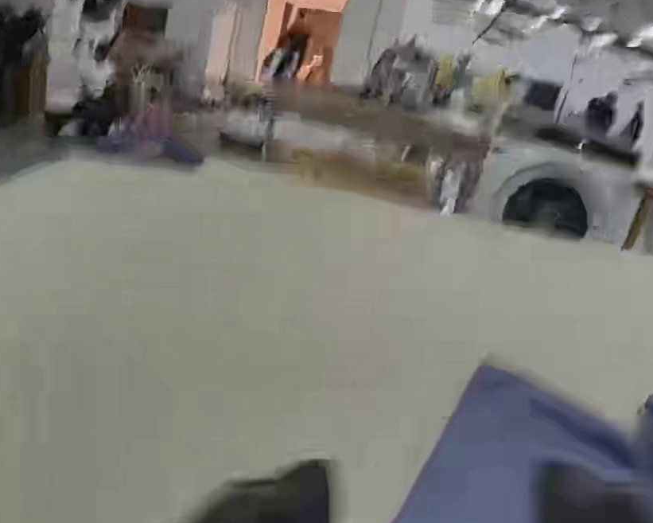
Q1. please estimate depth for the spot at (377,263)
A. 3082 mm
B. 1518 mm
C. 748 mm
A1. C.

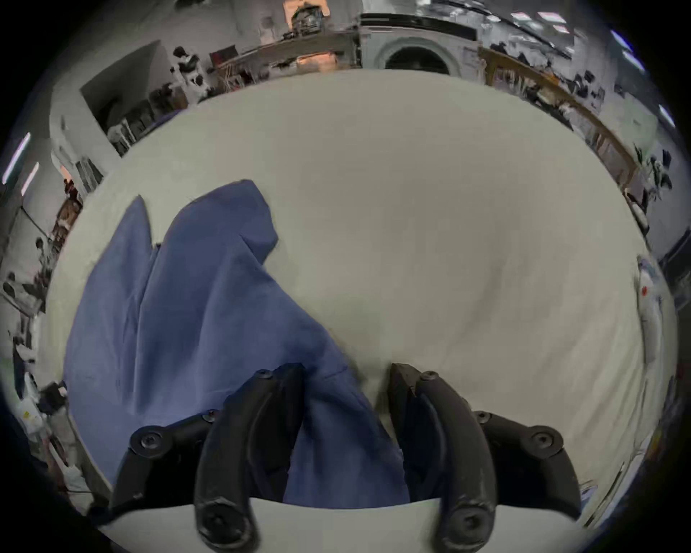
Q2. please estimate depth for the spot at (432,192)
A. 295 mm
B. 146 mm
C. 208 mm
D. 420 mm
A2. B.

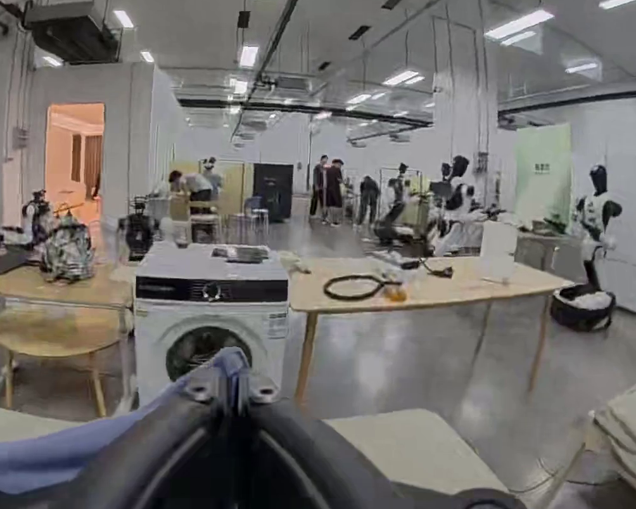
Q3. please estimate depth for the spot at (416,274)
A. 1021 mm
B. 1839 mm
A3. B.

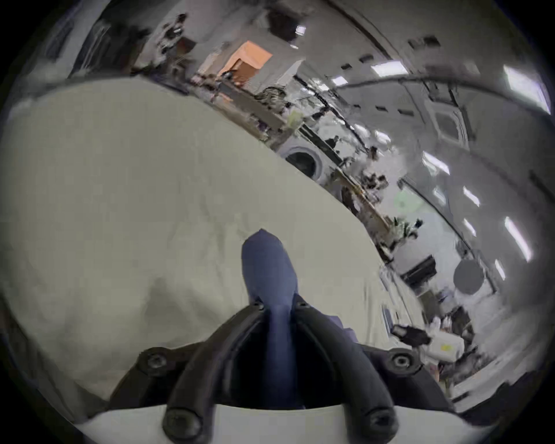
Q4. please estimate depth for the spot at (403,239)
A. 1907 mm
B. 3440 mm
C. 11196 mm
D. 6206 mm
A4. B.

